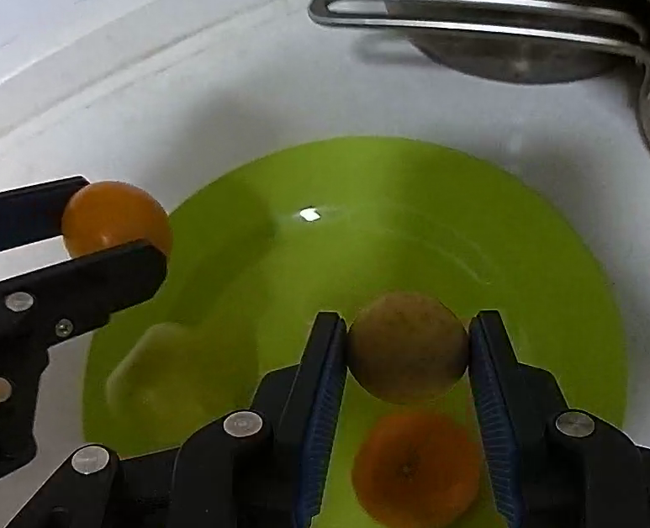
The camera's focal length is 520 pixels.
how much further is the spot at column 7, row 37 than the spot at column 284, row 302 from the cam
Use cm.
Answer:
about 9.6 cm
Depth estimate for the spot at column 199, row 249, please. Use cm.
Answer:
about 24.5 cm
What's the depth of the spot at column 555, row 159 in this frame? Use cm.
Answer:
about 24.0 cm
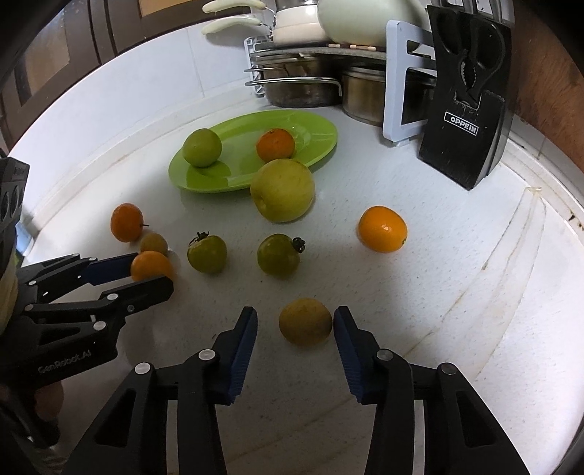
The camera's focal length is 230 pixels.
how much further is the spot at column 299, row 192 than the spot at column 299, row 365 from the cam
Use cm.
Answer:
about 4.0 cm
Depth estimate for the spot at column 423, row 384, please. Use cm.
Answer:
about 6.1 cm
What's the depth of the spot at column 251, row 116 in this frame? Use cm.
Answer:
about 32.4 cm
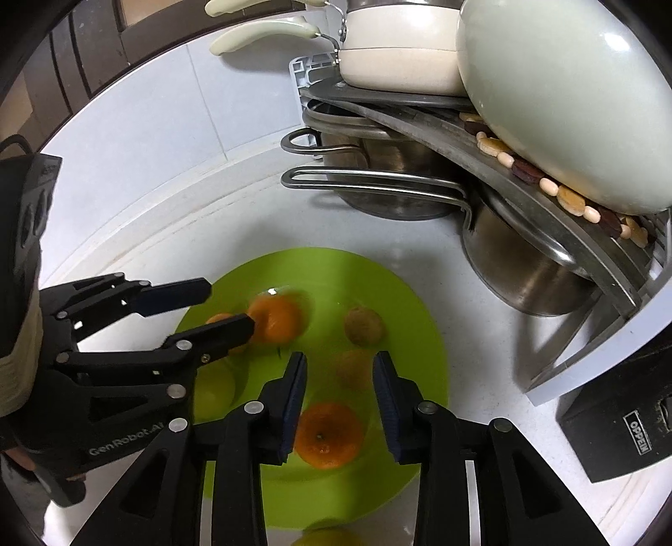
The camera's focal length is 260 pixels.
how much further is the spot at column 254, row 192 than the spot at column 527, row 212 from the cam
Use cm.
Answer:
about 25.0 cm
Depth estimate for the spot at column 398, row 447, please. Use cm.
Answer:
about 6.7 cm
What's the depth of the spot at column 407, row 505 in this frame? Use cm.
Answer:
about 12.1 cm
